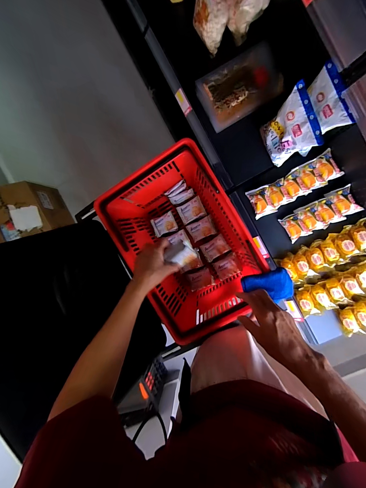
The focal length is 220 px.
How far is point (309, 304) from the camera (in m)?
0.81
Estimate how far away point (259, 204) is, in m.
0.80
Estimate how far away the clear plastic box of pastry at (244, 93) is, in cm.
75.4
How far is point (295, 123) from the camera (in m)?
0.65
